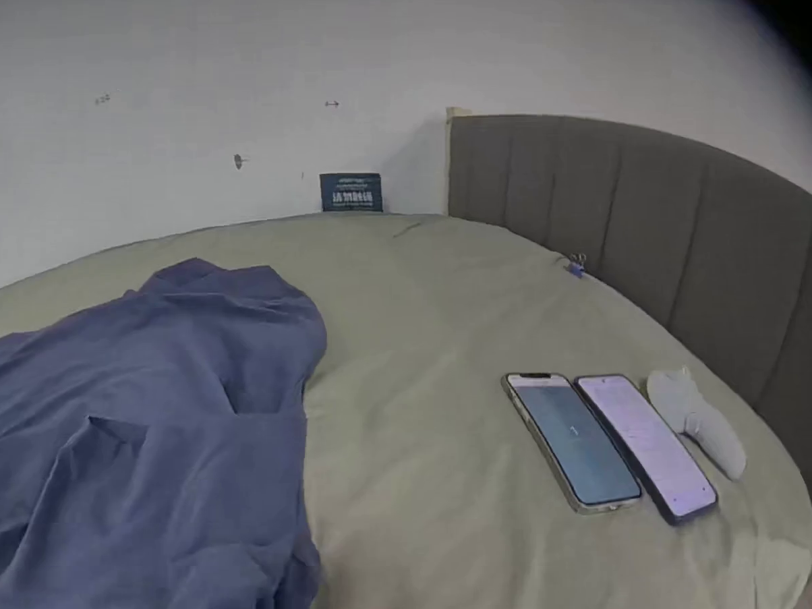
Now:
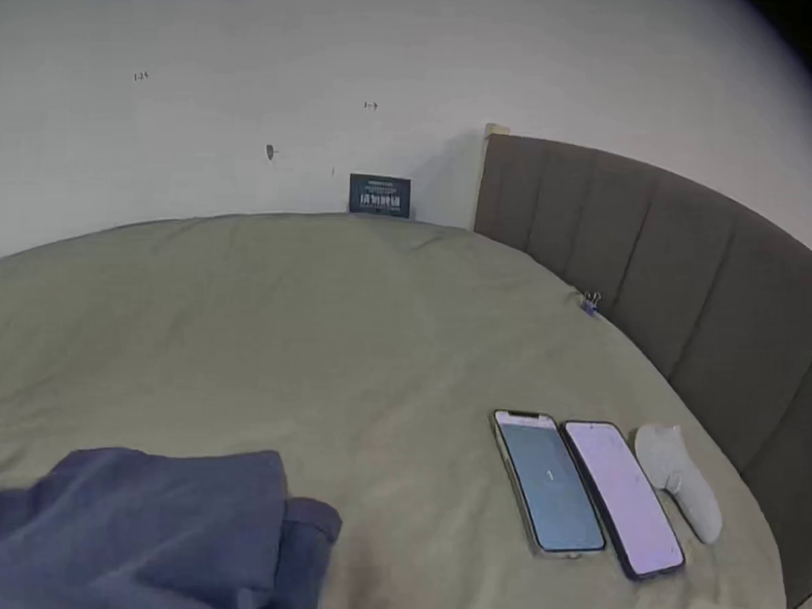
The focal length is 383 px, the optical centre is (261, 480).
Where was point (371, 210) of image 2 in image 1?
[345, 208]
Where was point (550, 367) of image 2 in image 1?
[550, 329]
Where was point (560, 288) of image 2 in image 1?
[544, 256]
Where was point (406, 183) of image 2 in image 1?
[375, 177]
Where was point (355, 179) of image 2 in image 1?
[325, 178]
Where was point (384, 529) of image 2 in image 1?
[420, 503]
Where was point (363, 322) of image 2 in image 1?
[358, 308]
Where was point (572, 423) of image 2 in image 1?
[584, 379]
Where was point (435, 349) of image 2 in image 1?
[435, 325]
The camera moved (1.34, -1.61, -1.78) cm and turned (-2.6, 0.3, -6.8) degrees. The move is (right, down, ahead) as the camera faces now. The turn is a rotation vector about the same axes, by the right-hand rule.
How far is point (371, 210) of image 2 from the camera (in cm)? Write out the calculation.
Match in image 1: (345, 208)
Lens distortion: too large to triangulate
Depth ≈ 89.8 cm
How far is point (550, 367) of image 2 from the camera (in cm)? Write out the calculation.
Match in image 1: (550, 329)
Lens distortion: too large to triangulate
Depth ≈ 33.4 cm
